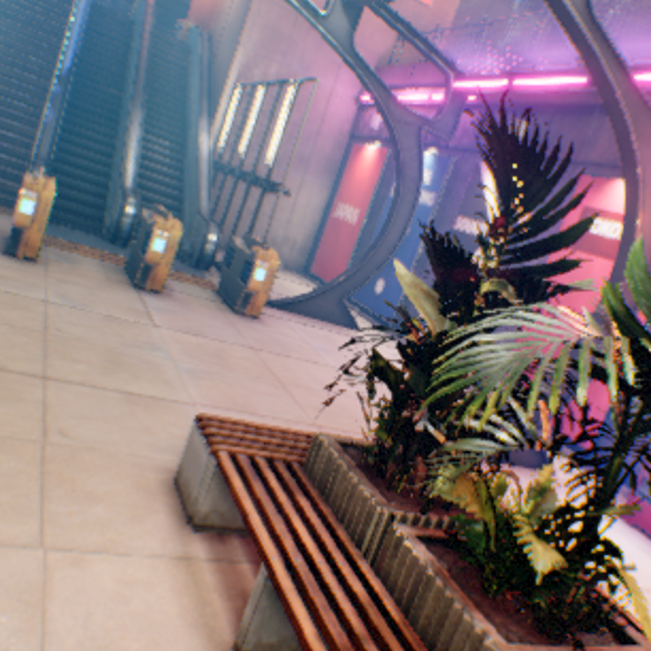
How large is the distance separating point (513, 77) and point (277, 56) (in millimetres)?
9876

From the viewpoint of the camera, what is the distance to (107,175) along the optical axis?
18690 mm

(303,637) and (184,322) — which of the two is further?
(184,322)

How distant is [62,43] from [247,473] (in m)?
19.5

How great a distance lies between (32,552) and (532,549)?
295 cm

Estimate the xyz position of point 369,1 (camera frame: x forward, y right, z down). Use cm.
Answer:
(1290, 88, -616)

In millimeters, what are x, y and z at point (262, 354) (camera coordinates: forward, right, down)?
(10786, -940, 444)

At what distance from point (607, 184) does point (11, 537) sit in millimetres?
10547

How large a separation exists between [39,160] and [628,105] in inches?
507

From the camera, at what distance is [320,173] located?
22495 millimetres

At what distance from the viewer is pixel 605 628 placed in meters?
3.52

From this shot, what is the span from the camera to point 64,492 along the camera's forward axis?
16.4 feet

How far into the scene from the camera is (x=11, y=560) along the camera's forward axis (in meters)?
4.10

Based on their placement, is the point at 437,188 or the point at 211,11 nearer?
the point at 437,188

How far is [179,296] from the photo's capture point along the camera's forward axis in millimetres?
12914

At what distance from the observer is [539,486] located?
4.04m

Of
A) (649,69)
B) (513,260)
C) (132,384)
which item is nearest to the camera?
(513,260)

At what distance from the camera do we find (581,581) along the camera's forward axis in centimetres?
356

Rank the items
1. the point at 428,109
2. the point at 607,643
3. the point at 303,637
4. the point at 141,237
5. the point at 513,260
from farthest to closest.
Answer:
the point at 428,109 → the point at 141,237 → the point at 513,260 → the point at 607,643 → the point at 303,637

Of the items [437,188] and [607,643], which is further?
[437,188]

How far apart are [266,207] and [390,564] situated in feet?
62.7

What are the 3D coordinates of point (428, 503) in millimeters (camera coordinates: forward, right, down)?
(4093, 640, 1076)

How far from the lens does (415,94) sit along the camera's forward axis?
729 inches
